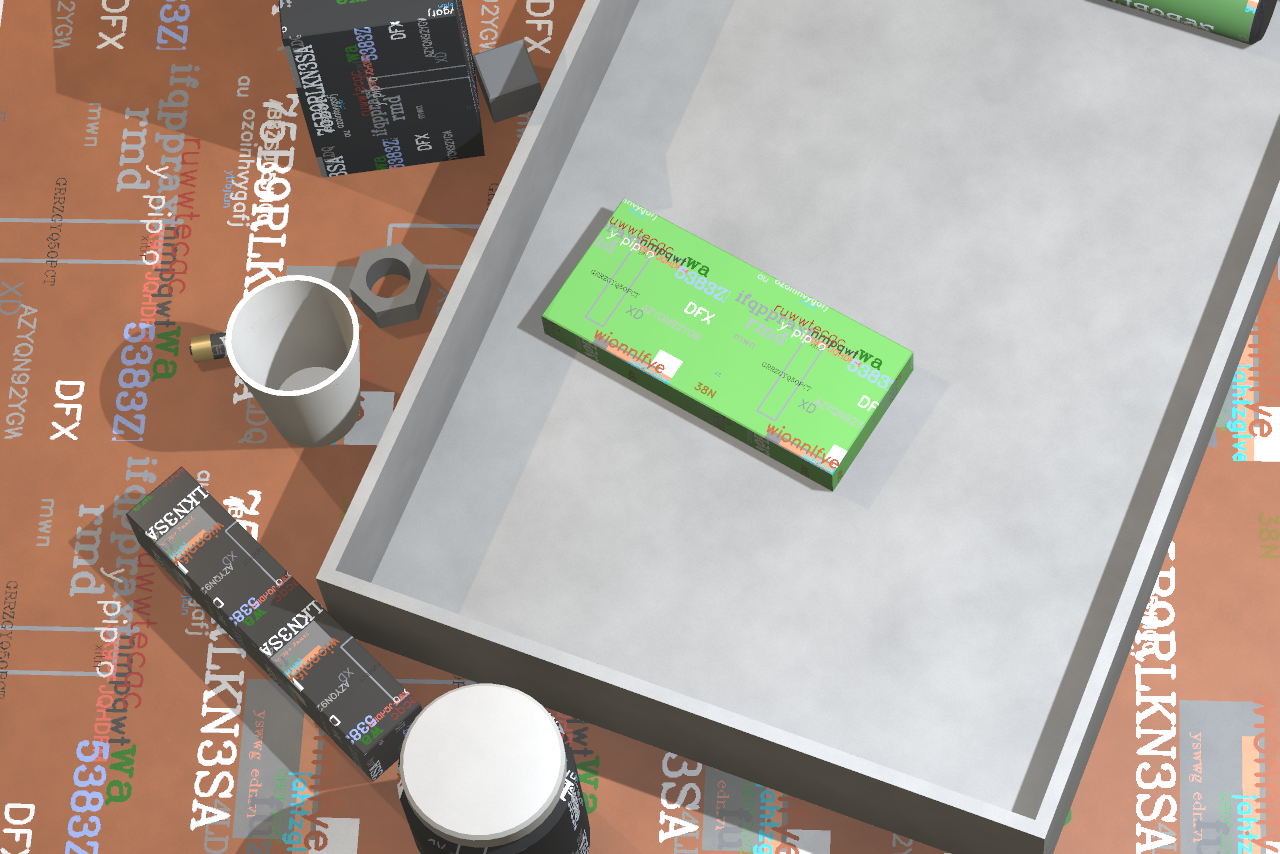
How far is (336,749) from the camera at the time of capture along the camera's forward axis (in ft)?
6.97

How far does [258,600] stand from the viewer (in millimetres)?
2118

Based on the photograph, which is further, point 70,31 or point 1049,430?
point 70,31

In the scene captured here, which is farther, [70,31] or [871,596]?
[70,31]

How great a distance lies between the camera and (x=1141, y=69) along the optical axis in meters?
2.26

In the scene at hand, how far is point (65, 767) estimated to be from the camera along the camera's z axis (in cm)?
213.0

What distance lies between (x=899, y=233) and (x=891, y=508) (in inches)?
6.54

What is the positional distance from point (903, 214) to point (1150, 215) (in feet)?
0.45

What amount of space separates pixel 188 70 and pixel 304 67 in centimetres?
16.8

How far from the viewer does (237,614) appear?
211.5 cm

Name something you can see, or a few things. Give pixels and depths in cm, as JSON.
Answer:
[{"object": "jar", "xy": [491, 777], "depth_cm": 197.9}, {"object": "box", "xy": [276, 621], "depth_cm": 211.2}]

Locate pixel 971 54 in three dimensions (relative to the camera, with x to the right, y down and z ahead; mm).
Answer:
(187, -211, 2271)

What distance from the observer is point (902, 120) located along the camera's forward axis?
7.402 feet

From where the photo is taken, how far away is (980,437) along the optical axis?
7.127 feet

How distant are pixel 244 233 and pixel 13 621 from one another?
0.850ft

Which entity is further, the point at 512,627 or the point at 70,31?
the point at 70,31

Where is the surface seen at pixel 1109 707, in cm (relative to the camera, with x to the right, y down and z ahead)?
(24.6, 14.7, 210.6)

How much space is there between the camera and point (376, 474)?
6.913 ft
